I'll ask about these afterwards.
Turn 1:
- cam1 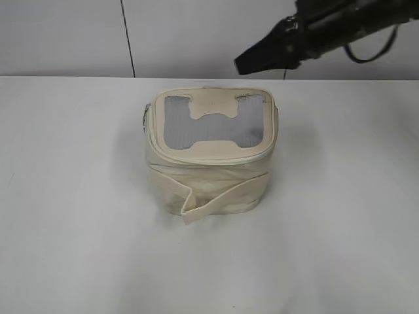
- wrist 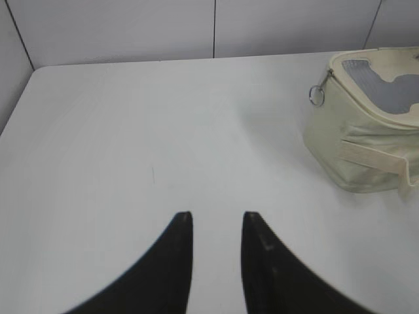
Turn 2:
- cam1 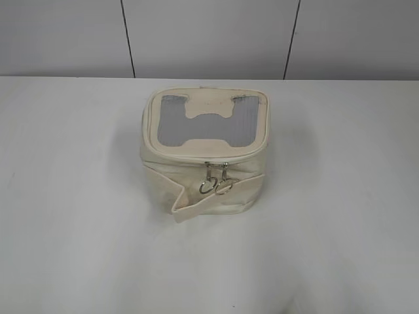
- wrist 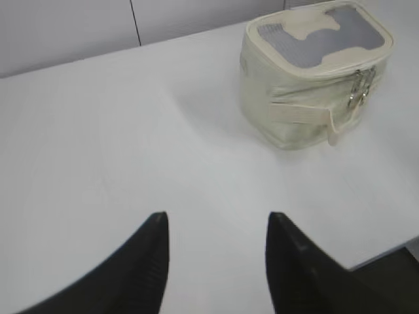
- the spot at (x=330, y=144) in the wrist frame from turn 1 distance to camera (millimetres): 431
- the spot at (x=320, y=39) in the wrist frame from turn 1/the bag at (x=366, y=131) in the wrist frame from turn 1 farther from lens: spot at (x=320, y=39) in the wrist frame from turn 1
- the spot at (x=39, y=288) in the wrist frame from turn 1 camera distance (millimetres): 342
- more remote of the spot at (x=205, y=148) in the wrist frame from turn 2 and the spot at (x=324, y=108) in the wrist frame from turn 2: spot at (x=205, y=148) in the wrist frame from turn 2
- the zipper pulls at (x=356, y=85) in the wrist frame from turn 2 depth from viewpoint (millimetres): 398
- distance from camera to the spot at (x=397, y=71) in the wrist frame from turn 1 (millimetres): 409
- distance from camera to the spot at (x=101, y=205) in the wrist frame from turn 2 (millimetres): 408
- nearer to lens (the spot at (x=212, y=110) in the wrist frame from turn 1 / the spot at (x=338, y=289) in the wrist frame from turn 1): spot at (x=338, y=289) in the wrist frame from turn 1
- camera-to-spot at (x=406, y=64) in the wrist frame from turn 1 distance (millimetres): 417
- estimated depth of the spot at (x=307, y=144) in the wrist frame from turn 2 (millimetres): 457
